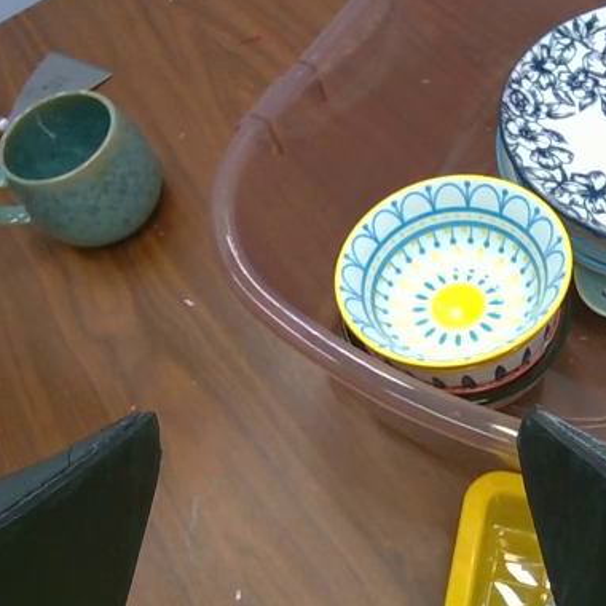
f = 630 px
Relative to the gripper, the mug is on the left.
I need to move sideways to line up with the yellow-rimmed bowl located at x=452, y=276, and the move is sixty-six millimetres right.
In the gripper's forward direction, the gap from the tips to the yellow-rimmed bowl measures one hundred ninety-two millimetres.
